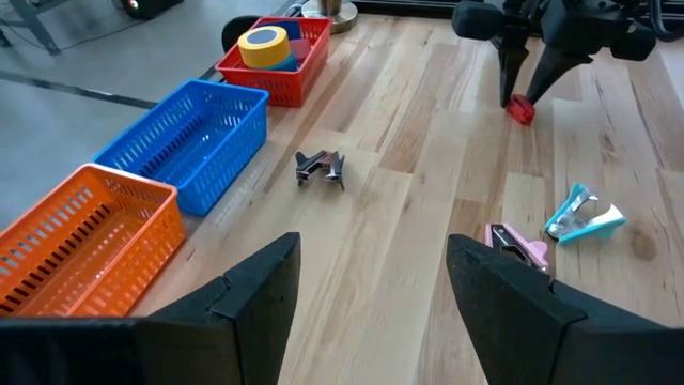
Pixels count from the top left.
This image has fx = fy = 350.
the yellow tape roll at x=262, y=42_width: 6 cm
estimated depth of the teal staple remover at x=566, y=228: 29 cm
